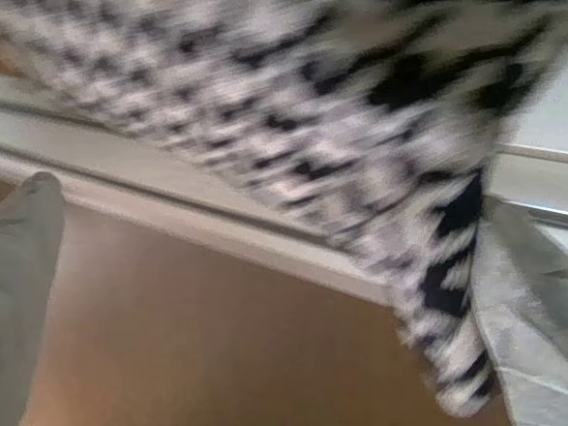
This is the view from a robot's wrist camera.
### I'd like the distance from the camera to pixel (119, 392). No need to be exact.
661 millimetres

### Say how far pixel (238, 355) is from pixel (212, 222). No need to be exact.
178 millimetres

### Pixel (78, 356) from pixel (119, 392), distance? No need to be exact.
68 millimetres

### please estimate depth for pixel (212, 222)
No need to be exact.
380 millimetres

